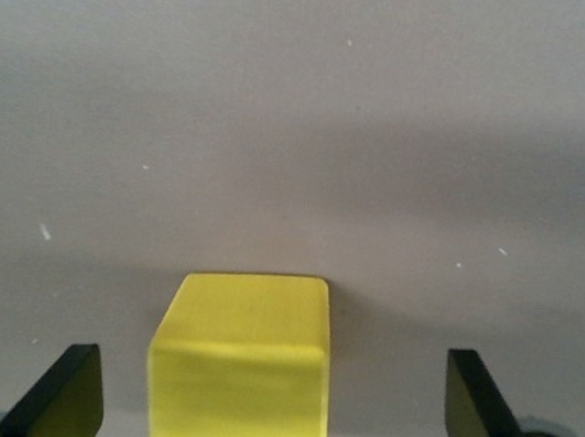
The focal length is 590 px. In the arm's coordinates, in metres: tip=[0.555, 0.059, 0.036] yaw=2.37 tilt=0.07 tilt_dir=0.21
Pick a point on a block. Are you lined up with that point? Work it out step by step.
Block: at (237, 405)
Where the gripper would land: (279, 363)
Offset right in the picture ~ -0.011 m
Offset up in the picture ~ -0.011 m
Picture right, in the arm's axes = (cos(yaw), sin(yaw)) = (cos(2.37), sin(2.37)) = (-0.717, 0.697)
Picture up, in the arm's axes = (-sin(yaw), cos(yaw)) = (-0.697, -0.717)
Move = offset right * picture right + offset up * picture up = -0.011 * (-0.717, 0.697) + (-0.011) * (-0.697, -0.717) = (0.016, 0.000) m
New position = tip + move = (0.555, 0.059) + (0.016, 0.000) = (0.571, 0.059) m
Distance to move = sqrt(0.016**2 + 0.000**2) = 0.016 m
Lined up (within 0.02 m)? 0.016 < 0.02, so yes
